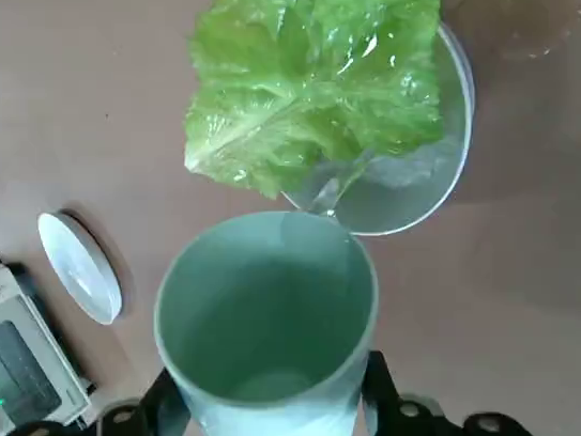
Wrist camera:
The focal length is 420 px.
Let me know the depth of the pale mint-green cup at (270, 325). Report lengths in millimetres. 167 millimeters
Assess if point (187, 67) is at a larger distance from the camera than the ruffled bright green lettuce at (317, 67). Yes
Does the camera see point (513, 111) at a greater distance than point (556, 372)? No
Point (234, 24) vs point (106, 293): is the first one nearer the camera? Yes
